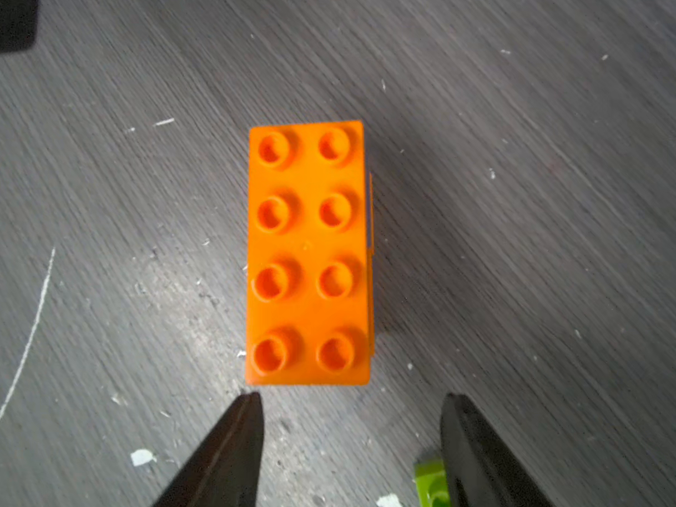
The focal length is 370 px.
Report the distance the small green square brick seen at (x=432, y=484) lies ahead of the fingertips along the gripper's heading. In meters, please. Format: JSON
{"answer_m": 0.015}
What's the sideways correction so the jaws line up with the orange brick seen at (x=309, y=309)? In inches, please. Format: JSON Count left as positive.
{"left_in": 0.5}
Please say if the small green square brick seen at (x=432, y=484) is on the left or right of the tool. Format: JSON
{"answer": "right"}
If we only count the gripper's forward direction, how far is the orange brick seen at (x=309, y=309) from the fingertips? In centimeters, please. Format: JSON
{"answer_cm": 0.8}
